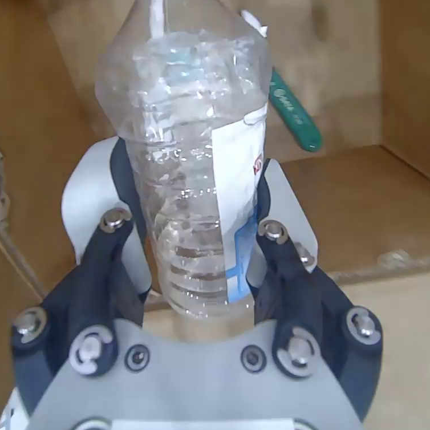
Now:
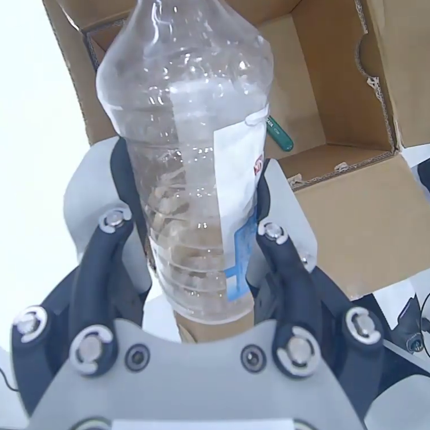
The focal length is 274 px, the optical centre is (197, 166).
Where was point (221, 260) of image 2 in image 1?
moved
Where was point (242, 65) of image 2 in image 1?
moved
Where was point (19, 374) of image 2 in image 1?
on the gripper
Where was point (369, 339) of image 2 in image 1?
on the gripper
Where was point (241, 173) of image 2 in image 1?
moved
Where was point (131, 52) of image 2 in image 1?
moved
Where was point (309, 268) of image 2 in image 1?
on the gripper
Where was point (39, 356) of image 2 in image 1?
on the gripper
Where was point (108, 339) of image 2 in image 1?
on the gripper
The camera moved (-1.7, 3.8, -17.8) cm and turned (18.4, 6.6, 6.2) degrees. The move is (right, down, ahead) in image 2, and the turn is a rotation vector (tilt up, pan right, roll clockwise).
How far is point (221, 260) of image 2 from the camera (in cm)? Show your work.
In image 1: it moved, so can't triangulate
Estimated depth ~ 12.6 cm
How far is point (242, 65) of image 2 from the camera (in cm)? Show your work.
In image 1: it moved, so can't triangulate
Estimated depth ~ 9.0 cm
